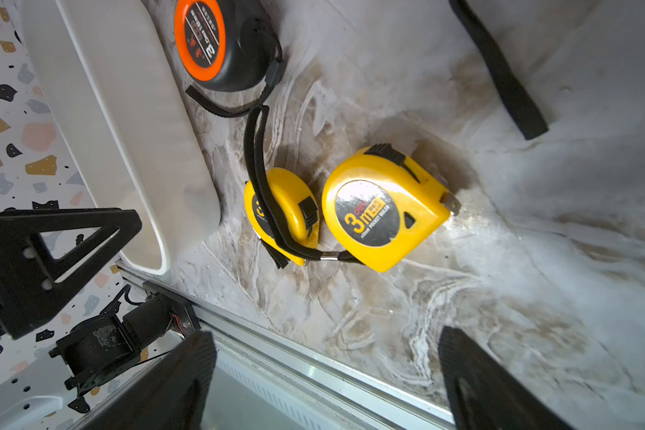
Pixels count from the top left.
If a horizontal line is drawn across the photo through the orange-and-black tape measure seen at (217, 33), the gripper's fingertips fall below it.
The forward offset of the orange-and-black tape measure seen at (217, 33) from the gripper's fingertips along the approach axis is 10 cm.
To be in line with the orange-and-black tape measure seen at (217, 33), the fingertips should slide 6 cm to the left.
